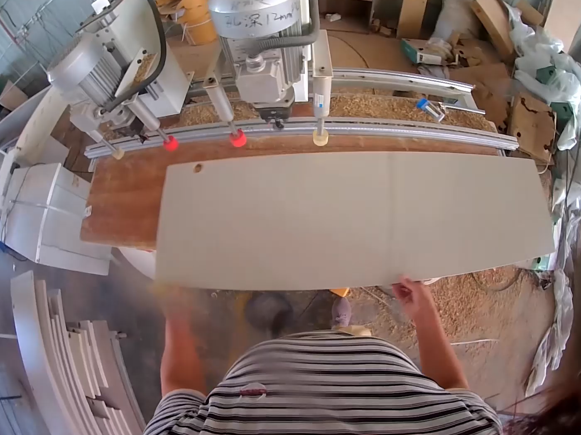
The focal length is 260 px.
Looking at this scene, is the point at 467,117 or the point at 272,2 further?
the point at 467,117

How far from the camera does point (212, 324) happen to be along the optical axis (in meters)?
1.300

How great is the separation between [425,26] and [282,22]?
2330 millimetres

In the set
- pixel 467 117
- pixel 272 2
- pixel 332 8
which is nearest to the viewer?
pixel 272 2

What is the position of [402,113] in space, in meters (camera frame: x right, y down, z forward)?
(0.358, -0.334, 0.712)

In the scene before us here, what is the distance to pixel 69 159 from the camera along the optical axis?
1.639 metres

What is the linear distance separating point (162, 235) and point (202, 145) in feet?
1.020

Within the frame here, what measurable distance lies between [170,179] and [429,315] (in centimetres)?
78.4

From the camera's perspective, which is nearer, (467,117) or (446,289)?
(467,117)

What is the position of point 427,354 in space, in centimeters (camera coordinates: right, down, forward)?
(28.6, 29.2, 42.2)

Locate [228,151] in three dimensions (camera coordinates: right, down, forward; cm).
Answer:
(-19.1, -20.4, 75.4)

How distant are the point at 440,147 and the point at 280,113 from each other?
52.2cm

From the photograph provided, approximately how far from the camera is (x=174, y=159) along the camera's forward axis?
2.540 feet

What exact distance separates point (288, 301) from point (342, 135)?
100.1 cm

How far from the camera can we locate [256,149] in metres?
0.748

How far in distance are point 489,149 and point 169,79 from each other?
3.707 feet

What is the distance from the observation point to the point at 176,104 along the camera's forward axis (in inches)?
29.22

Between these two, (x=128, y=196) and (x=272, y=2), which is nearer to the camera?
(x=272, y=2)

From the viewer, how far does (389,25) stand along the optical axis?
200.9 cm

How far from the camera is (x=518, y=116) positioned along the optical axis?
3.619ft

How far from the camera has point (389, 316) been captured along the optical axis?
125.2 cm

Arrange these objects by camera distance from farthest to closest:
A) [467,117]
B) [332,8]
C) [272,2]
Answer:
[332,8] > [467,117] > [272,2]

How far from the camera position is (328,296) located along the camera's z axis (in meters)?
1.316
